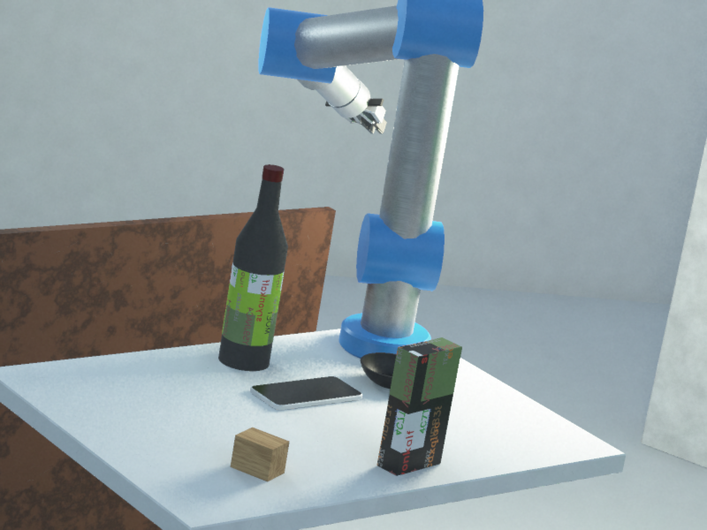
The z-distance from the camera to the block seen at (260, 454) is 2.95 m.
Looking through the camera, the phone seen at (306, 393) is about 3.25 m away.
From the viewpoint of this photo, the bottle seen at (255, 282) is 3.27 m away.
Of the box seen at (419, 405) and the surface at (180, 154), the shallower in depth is the box seen at (419, 405).
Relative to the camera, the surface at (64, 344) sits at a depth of 3.51 m.
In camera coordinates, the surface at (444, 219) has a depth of 6.03 m.
